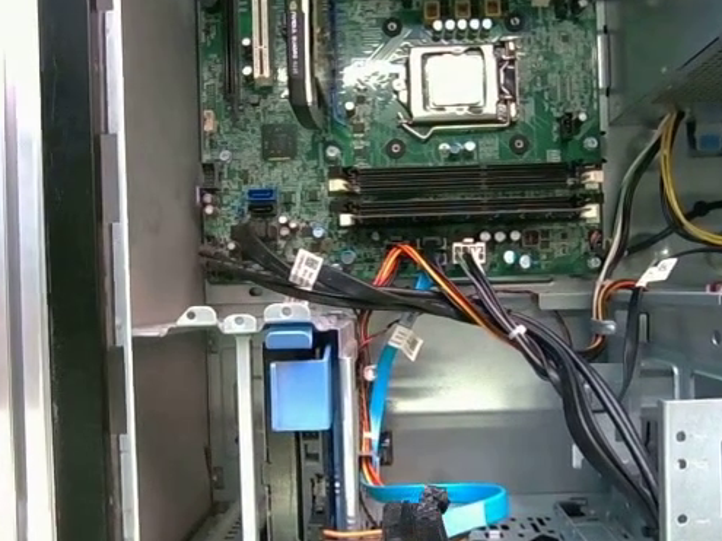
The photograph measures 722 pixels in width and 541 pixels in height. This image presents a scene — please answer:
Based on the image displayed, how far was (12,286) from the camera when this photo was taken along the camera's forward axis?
15.21 inches

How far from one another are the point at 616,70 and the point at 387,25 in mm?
142

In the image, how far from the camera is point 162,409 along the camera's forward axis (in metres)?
0.29

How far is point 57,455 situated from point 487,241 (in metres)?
0.25

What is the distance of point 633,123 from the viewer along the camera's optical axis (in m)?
0.35

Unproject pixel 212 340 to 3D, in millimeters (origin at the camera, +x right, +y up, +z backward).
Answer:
(-95, -45, -371)

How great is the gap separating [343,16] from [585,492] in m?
0.34

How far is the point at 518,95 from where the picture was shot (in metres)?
0.35

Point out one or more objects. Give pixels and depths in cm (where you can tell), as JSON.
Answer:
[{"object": "cable", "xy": [473, 509]}, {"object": "disk", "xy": [301, 382], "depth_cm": 21.4}]

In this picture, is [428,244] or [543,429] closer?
[428,244]

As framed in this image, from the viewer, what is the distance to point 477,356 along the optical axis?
366 millimetres

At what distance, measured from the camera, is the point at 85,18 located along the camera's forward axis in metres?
0.21

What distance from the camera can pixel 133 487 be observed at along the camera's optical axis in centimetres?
20.5

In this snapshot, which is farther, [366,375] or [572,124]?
[572,124]

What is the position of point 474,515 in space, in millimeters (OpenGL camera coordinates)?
(36, -78, -178)

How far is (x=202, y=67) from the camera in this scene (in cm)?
36.6

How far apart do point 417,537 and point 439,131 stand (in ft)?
0.86

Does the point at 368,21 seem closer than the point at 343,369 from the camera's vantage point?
No
